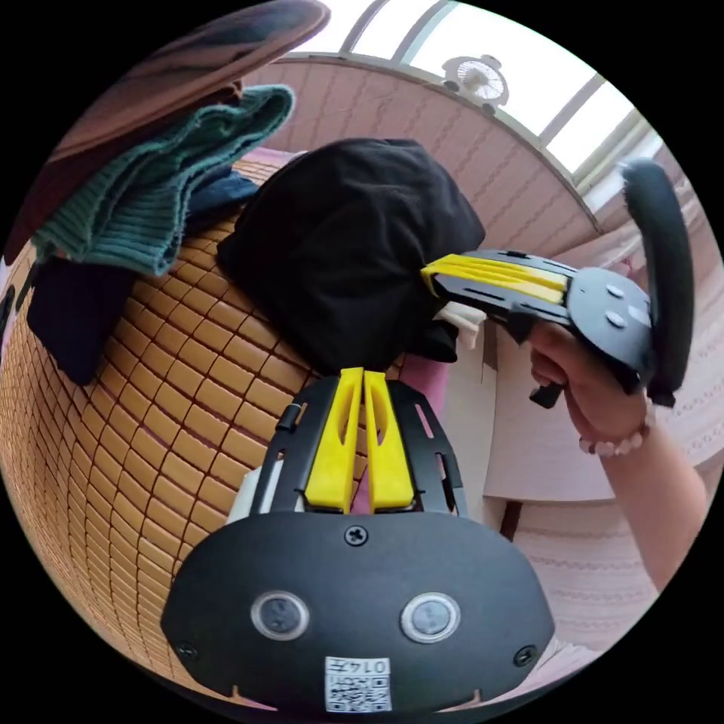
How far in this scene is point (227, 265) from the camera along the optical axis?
281mm

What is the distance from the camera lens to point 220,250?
27.9cm

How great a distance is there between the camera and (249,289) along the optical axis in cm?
27.9
